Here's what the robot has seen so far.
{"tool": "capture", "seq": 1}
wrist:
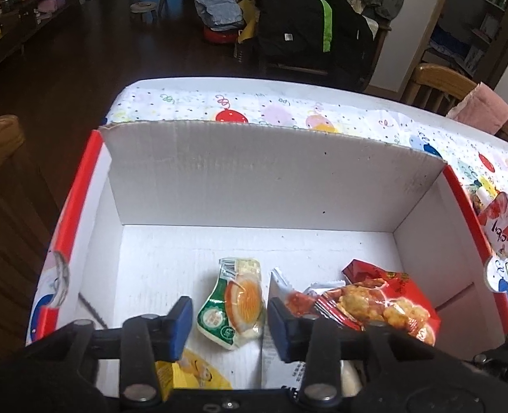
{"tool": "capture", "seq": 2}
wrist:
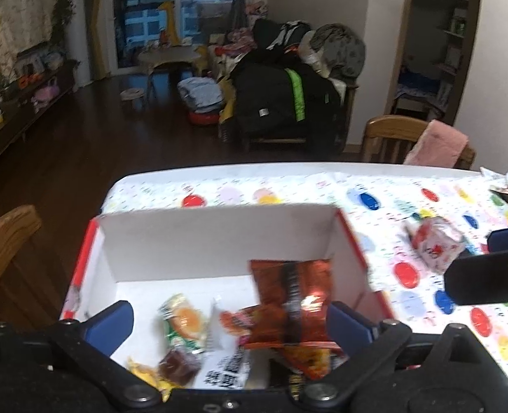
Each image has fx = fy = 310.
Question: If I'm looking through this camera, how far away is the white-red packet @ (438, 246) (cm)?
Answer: 39.8

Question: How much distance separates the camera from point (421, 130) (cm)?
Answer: 92.3

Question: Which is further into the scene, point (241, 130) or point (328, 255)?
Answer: point (241, 130)

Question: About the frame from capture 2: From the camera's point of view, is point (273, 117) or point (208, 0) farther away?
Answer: point (208, 0)

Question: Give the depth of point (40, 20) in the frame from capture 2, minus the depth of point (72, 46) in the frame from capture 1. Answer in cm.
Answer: 50.7

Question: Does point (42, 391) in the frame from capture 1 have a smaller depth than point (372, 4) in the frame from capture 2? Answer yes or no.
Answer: Yes.

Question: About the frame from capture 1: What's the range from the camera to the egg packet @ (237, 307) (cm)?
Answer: 19.2

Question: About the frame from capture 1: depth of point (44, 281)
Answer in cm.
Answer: 20.5

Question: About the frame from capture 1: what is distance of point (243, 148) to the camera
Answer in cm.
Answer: 20.7

